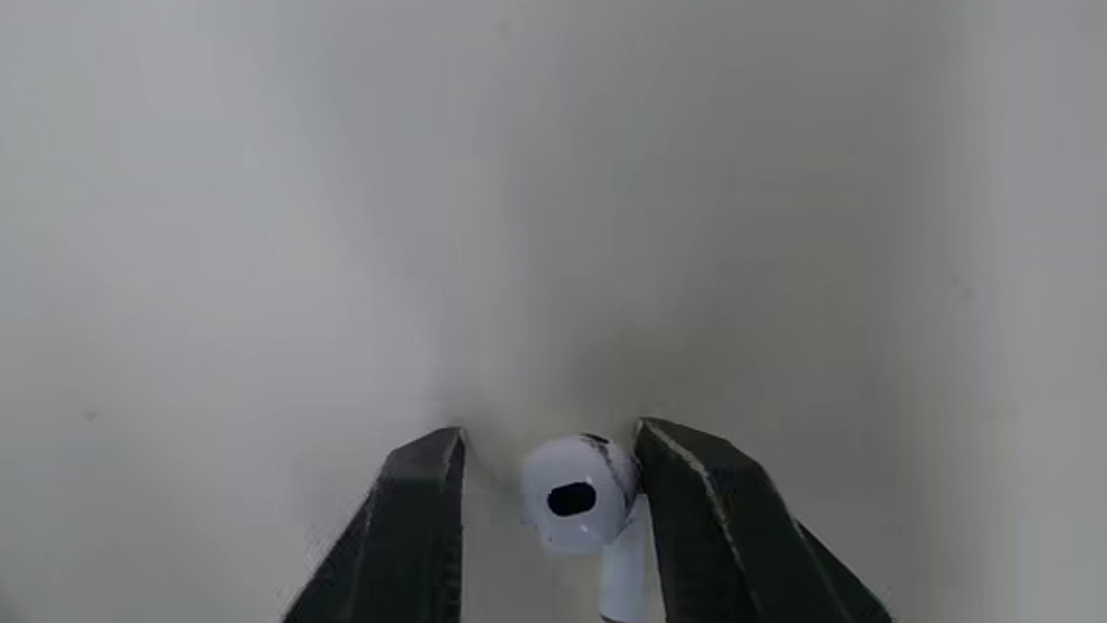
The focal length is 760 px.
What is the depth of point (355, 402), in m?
0.104
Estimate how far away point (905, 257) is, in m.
0.088
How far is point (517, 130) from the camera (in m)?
0.087
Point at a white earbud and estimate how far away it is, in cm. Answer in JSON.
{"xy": [587, 506], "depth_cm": 9.6}
